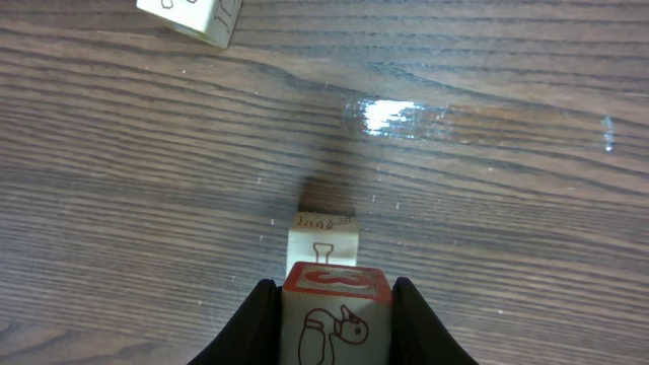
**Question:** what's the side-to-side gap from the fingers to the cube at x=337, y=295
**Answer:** Roughly 4mm to the right for the cube at x=337, y=295.

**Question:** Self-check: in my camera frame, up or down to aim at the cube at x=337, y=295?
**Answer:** Direction: up.

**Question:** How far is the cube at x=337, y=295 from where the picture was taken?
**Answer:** It's roughly 82mm from the lens.

